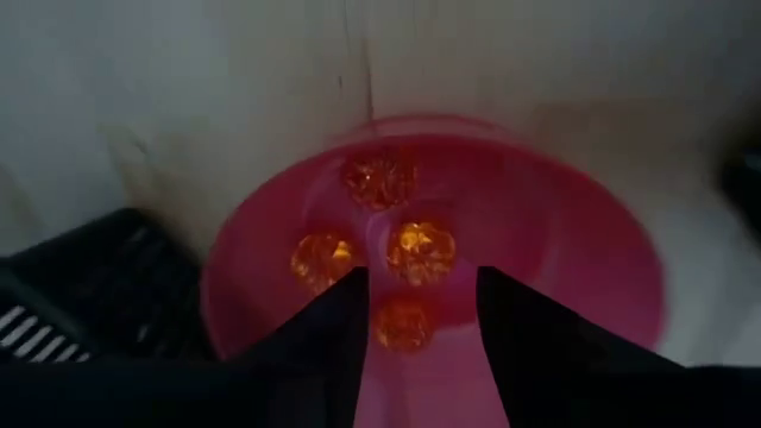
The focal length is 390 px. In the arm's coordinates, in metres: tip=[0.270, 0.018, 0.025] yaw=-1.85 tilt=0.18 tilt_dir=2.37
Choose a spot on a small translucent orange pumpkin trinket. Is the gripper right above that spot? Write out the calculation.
Small translucent orange pumpkin trinket: pixel (421, 251)
Going straight down, the gripper lands at: (418, 230)
Gap right in the image ~ 0.001 m
Gap up in the image ~ -0.008 m
Image right, in the arm's axes = (cos(yaw), sin(yaw)) = (cos(-1.85), sin(-1.85)) = (-0.276, -0.961)
Image up, in the arm's axes = (-sin(yaw), cos(yaw)) = (0.961, -0.276)
Move = gap right * image right + gap up * image up = 0.001 * (-0.276, -0.961) + (-0.008) * (0.961, -0.276) = (-0.008, 0.001) m
Target = tip + move = (0.270, 0.018) + (-0.008, 0.001) = (0.262, 0.019) m
Length of the move = sqrt((-0.008)**2 + 0.001**2) = 0.008 m
Lined up (within 0.02 m)? 0.008 < 0.02, so yes
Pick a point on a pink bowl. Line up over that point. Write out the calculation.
Pink bowl: pixel (538, 221)
Going straight down, the gripper lands at: (418, 230)
Gap right in the image ~ 0.041 m
Gap up in the image ~ 0.001 m
Image right, in the arm's axes = (cos(yaw), sin(yaw)) = (cos(-1.85), sin(-1.85)) = (-0.276, -0.961)
Image up, in the arm's axes = (-sin(yaw), cos(yaw)) = (0.961, -0.276)
Move = gap right * image right + gap up * image up = 0.041 * (-0.276, -0.961) + 0.001 * (0.961, -0.276) = (-0.010, -0.040) m
Target = tip + move = (0.270, 0.018) + (-0.010, -0.040) = (0.260, -0.022) m
Length of the move = sqrt((-0.010)**2 + (-0.040)**2) = 0.041 m
Lined up already (within 0.02 m)? 0.041 >= 0.02, so no
